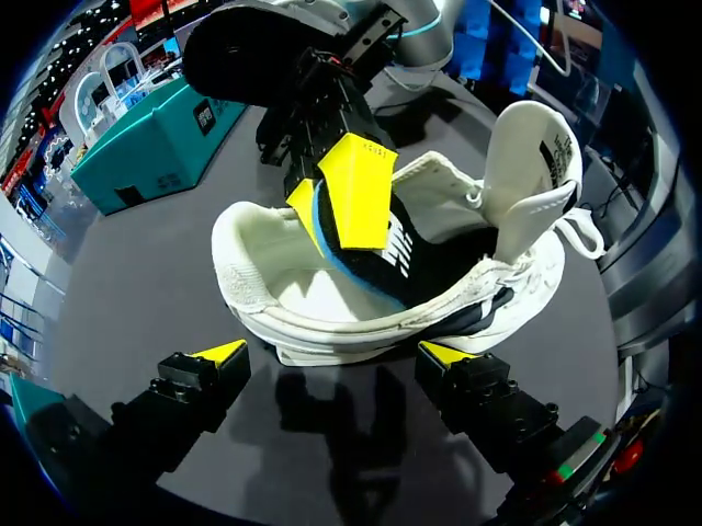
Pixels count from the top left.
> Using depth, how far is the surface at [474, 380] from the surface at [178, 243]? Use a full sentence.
The 3D distance between the surface at [474, 380] and the surface at [178, 243] comes to 31.3 cm.
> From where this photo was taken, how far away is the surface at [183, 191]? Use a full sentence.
From where the picture was taken, the surface at [183, 191] is about 28.9 cm away.
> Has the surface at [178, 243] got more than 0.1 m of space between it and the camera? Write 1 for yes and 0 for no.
1
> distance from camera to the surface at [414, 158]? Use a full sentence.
The surface at [414, 158] lies at roughly 28.8 cm from the camera.
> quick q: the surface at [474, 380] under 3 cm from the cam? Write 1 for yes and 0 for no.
0
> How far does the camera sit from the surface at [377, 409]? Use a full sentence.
In this image, the depth of the surface at [377, 409] is roughly 15.1 cm.
